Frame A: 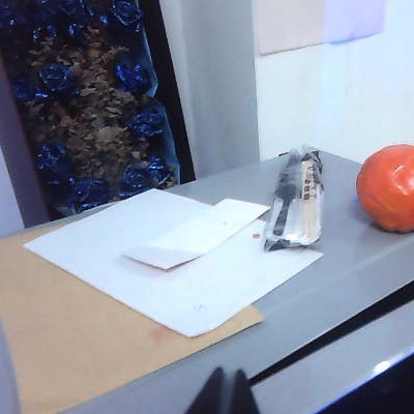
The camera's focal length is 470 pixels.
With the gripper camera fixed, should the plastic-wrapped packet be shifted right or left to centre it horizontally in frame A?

left

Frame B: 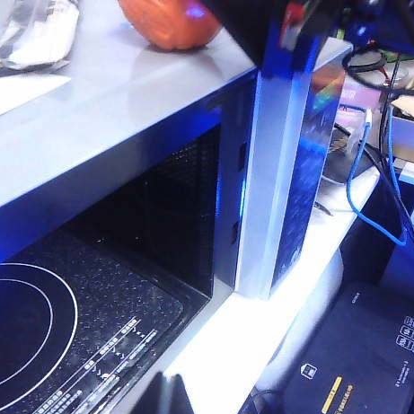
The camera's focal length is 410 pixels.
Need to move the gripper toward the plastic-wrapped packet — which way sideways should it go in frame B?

left

